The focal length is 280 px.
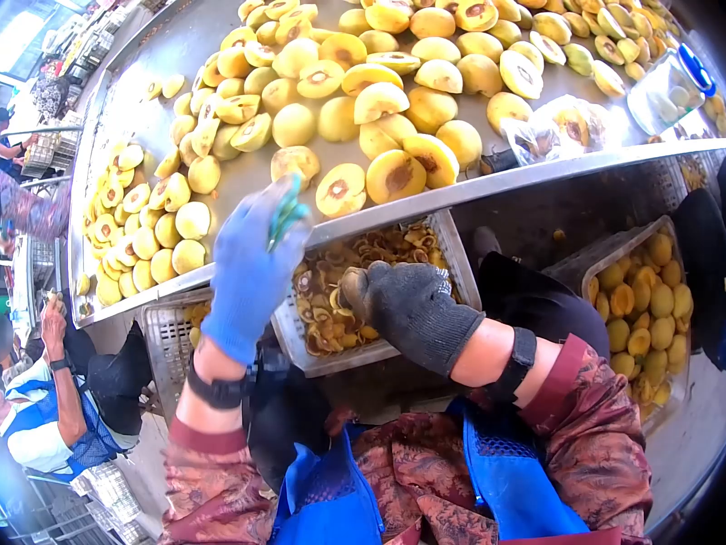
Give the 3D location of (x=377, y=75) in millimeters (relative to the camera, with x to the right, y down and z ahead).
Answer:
(22, -233, 271)

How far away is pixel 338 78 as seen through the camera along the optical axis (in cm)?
31.2

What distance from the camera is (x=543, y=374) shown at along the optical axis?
7.32 inches

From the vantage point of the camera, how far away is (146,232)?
1.288 feet

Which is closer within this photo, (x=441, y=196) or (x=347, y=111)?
(x=441, y=196)

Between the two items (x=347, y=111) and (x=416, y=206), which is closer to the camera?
(x=416, y=206)

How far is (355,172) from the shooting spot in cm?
30.1

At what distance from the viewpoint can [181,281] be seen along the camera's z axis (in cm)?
34.0

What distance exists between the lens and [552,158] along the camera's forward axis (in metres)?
0.251

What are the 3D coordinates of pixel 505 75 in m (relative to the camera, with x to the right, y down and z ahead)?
(0.193, -0.253, 0.261)

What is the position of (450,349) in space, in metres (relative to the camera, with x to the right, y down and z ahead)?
(0.073, 0.063, 0.216)

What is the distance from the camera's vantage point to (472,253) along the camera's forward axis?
25.88 inches

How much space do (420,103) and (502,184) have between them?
138mm

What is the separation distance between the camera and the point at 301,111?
33.0 cm

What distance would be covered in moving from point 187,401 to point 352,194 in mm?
269

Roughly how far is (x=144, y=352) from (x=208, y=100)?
657mm

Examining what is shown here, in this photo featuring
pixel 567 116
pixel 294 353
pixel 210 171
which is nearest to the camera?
pixel 567 116

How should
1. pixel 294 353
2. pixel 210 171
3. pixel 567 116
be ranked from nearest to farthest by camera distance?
pixel 567 116 < pixel 210 171 < pixel 294 353

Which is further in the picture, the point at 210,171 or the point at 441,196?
the point at 210,171

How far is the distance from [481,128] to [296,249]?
293 mm

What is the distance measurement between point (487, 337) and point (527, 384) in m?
0.057

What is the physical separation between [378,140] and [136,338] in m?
0.746

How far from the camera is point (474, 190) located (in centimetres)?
26.2
